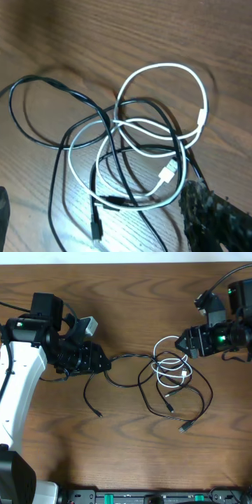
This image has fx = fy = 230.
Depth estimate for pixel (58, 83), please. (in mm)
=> 317 millimeters.
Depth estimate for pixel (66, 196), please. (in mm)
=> 308 millimeters.
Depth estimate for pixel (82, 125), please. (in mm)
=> 305 millimeters.
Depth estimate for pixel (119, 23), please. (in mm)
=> 297 millimeters.
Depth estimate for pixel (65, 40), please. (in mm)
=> 318 millimeters.
